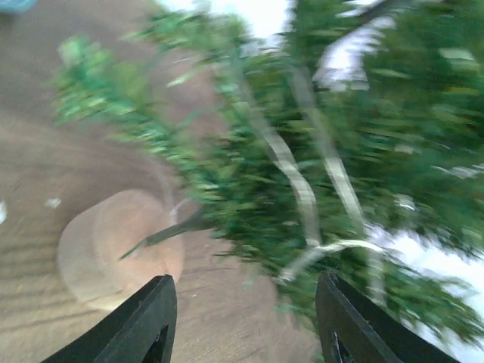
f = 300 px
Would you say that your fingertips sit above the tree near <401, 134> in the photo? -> no
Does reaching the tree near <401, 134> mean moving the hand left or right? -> right
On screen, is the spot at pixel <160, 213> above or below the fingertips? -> above
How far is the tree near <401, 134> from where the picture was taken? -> about 13.0 centimeters
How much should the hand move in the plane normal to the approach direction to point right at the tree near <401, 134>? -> 6.8 centimeters right, then 3.7 centimeters up
